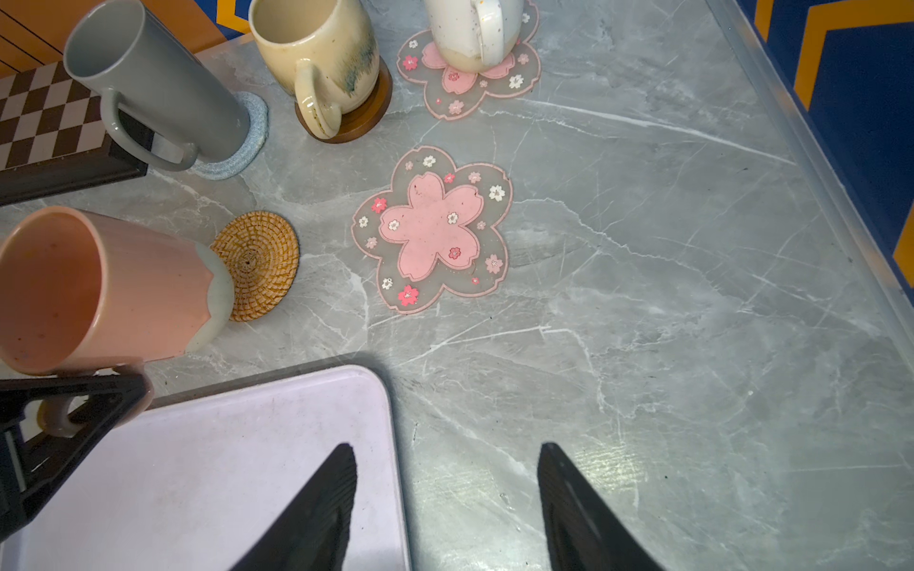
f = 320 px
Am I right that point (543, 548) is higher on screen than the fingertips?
No.

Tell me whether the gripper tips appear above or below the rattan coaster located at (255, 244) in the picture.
The gripper tips appear below the rattan coaster located at (255, 244) in the picture.

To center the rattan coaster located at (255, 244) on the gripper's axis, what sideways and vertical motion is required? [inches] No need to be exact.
The sideways and vertical offset from the gripper's axis to the rattan coaster located at (255, 244) is 8 in to the left and 1 in down.

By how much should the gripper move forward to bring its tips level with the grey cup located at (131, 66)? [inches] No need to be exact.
9 in more.

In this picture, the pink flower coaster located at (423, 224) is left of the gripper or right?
Pretty sure it's left.

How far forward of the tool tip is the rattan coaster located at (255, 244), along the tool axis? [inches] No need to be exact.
That'd be 10 in.

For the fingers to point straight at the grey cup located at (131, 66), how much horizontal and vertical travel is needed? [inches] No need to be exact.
Slide 10 in to the left and 5 in up.

